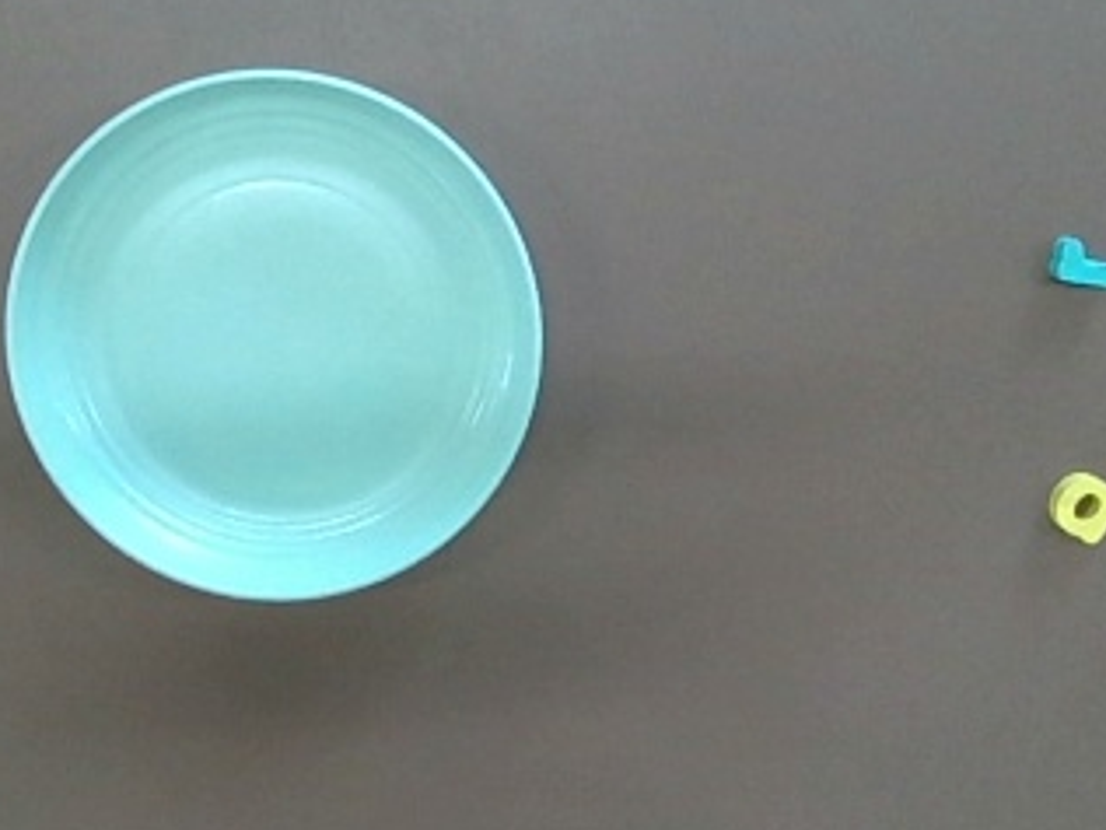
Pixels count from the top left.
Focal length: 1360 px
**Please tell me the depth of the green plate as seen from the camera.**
around 522 mm

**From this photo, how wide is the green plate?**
around 197 mm

